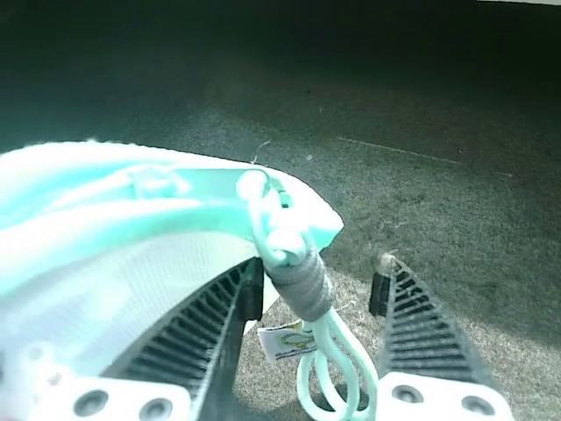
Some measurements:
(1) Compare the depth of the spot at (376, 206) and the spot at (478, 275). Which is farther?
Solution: The spot at (376, 206).
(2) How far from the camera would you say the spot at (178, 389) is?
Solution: 3.0 in.
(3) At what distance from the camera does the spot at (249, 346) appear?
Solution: 9.4 in.
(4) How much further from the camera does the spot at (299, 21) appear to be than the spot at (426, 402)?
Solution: 12.6 in.
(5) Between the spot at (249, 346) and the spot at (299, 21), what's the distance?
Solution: 12.1 in.
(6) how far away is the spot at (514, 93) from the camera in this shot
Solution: 11.2 in.
